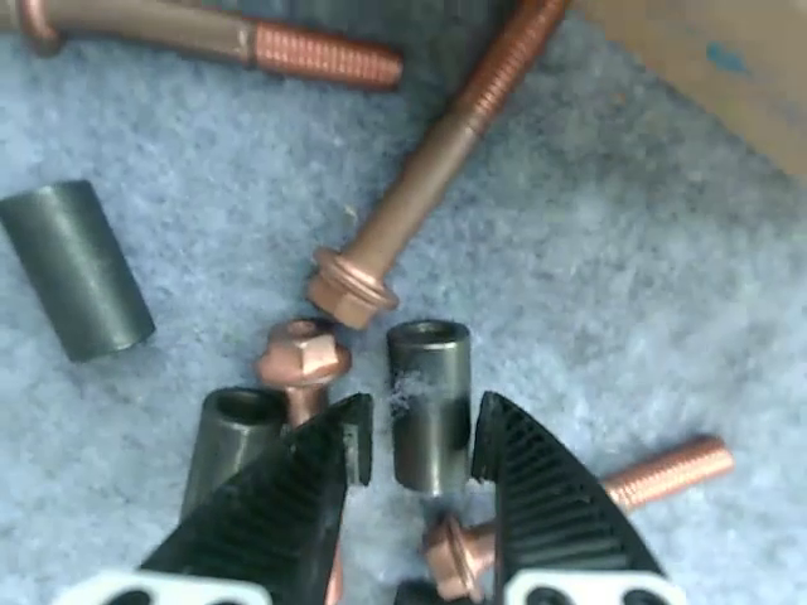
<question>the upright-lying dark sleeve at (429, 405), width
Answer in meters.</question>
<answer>0.016 m wide.</answer>
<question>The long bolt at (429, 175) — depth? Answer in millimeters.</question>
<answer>Its depth is about 112 mm.</answer>
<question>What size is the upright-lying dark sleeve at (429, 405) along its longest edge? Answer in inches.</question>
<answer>My estimate is 1.5 in.</answer>
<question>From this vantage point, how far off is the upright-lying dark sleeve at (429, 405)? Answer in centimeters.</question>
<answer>It's roughly 11.6 cm from the lens.</answer>
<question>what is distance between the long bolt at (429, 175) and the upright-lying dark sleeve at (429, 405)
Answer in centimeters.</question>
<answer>Somewhere around 4.6 cm.</answer>
